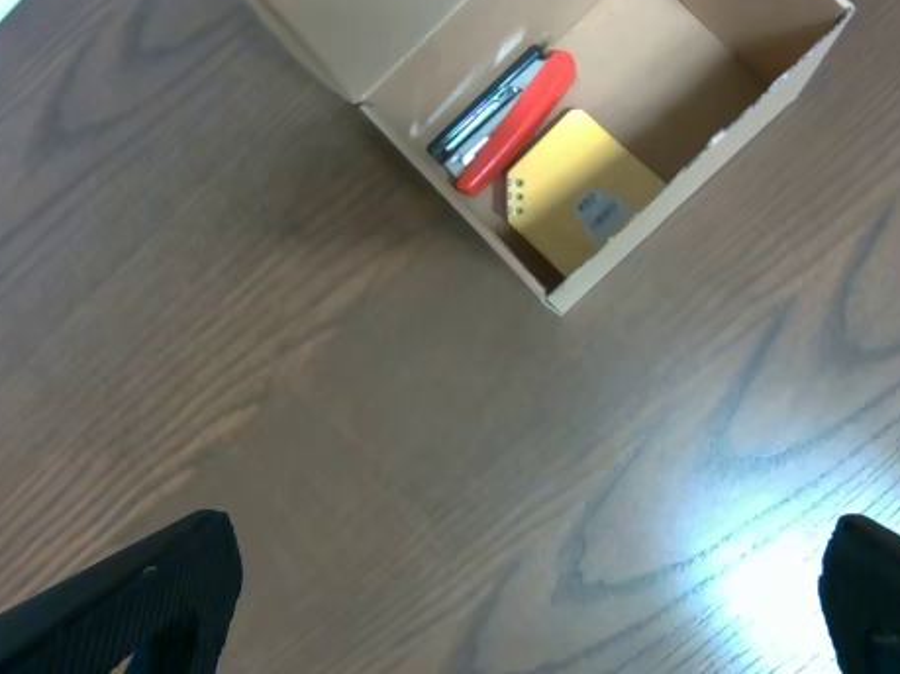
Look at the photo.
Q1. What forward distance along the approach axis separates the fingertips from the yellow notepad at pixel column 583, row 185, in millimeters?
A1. Approx. 305 millimeters.

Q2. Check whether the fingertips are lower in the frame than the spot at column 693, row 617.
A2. No.

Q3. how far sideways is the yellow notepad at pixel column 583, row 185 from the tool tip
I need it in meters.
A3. Maybe 0.035 meters right.

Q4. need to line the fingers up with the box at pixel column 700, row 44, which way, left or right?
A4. That's right.

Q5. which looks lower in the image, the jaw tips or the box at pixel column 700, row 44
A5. In the image, the jaw tips appear lower than the box at pixel column 700, row 44.

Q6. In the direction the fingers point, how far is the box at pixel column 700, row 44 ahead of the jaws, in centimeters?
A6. That'd be 35.4 centimeters.

